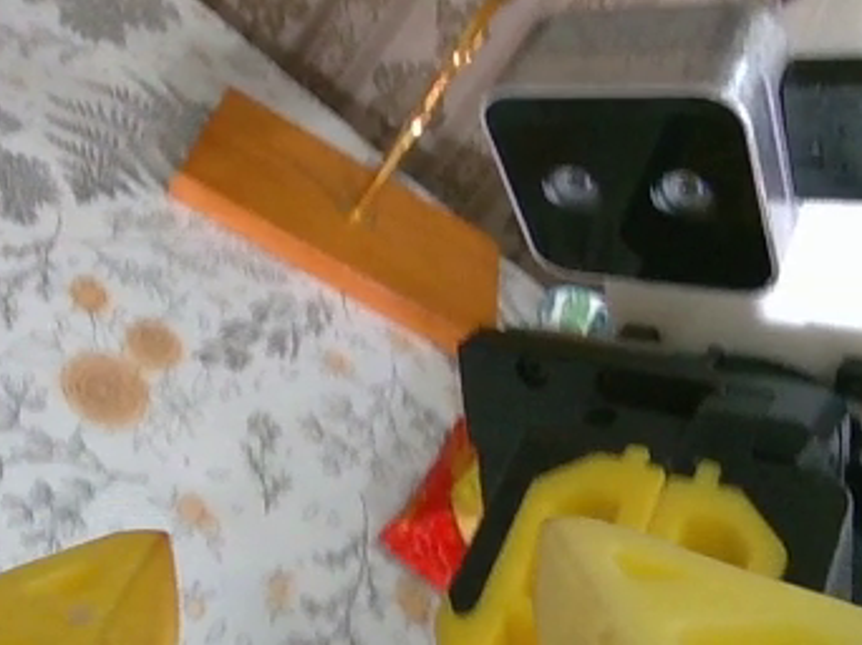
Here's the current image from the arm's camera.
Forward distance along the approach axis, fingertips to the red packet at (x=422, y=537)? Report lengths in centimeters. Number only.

26.5

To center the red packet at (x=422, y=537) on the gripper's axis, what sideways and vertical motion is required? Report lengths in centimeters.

3.5 right and 25.3 down

